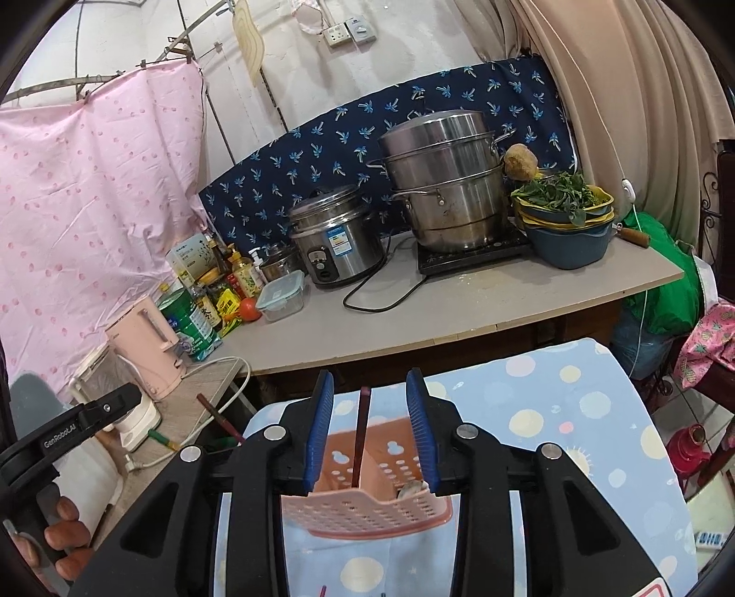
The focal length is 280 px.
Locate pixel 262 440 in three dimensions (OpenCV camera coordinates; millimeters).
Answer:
(-30, 37, 70)

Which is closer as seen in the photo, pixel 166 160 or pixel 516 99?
pixel 516 99

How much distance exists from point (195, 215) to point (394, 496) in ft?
4.036

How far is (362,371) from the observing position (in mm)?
642

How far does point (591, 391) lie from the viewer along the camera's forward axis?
0.295 m

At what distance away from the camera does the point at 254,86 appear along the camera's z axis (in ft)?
2.733

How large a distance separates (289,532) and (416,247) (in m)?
0.834

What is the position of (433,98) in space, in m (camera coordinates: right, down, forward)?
(0.208, -0.681, 0.724)

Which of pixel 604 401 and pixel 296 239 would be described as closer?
pixel 604 401

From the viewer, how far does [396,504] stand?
0.693ft

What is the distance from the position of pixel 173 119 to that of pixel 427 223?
3.606 feet

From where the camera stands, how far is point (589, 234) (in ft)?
1.381

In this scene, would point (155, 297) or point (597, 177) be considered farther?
point (155, 297)

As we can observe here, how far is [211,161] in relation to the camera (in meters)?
1.024

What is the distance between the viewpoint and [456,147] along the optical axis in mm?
501

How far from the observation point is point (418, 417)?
0.301 feet

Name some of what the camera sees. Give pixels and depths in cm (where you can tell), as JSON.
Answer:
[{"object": "spoon bowl", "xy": [411, 489]}, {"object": "dark red chopstick", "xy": [361, 436]}, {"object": "holder", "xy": [363, 505], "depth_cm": 20.5}]

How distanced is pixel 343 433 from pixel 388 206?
0.872 m
